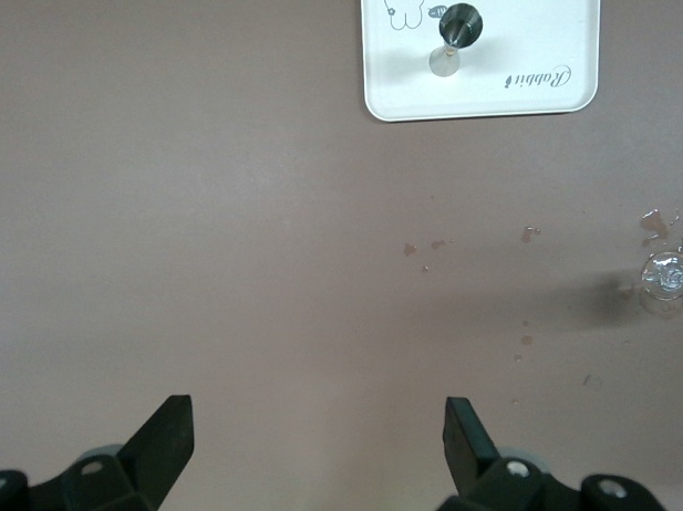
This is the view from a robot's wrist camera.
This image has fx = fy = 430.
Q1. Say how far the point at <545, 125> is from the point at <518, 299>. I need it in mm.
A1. About 244 millimetres apart.

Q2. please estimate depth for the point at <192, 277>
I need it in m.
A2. Maybe 0.637 metres.

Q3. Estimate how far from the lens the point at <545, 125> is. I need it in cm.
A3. Depth: 58.2 centimetres.

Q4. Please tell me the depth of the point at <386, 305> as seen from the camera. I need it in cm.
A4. Its depth is about 62.8 centimetres.

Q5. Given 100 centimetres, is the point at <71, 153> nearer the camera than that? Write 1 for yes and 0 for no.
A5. 1

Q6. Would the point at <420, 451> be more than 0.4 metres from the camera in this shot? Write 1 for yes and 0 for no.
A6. 1

